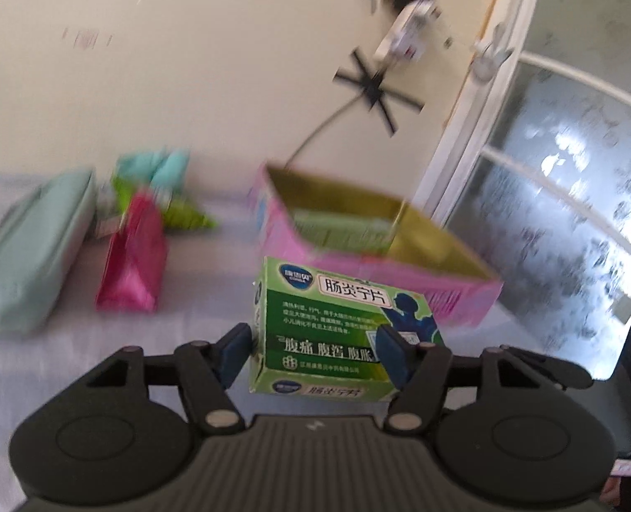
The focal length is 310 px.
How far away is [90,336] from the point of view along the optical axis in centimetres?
17.7

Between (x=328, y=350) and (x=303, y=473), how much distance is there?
0.089 metres

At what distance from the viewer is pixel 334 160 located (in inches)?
23.05

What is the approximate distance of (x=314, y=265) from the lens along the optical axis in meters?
0.259

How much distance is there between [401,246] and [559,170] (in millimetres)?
393

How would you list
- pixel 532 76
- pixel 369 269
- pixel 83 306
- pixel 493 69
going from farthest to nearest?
pixel 532 76 > pixel 493 69 > pixel 369 269 > pixel 83 306

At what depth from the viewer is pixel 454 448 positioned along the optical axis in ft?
0.162

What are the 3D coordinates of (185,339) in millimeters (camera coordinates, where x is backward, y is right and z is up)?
(-216, -99, -63)

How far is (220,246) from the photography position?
1.130 ft

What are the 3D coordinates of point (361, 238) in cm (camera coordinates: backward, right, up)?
(-45.1, 6.7, 2.6)

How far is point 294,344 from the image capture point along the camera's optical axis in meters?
0.130

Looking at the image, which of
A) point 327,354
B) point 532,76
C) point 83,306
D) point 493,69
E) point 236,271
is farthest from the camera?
point 532,76

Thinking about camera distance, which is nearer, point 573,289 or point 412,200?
point 573,289

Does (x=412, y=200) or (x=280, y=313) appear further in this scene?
(x=412, y=200)

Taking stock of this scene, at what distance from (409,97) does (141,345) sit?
2.099 feet

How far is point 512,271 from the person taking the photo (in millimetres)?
582

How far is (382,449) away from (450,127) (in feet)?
2.484

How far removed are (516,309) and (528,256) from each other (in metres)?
0.118

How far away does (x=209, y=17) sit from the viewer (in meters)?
0.334

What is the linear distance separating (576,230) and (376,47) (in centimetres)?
52.6

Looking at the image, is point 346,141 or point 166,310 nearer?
point 166,310

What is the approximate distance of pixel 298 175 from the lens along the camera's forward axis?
52.4cm

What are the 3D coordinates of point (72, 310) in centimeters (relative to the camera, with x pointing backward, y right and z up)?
(-18.5, -18.9, -4.2)
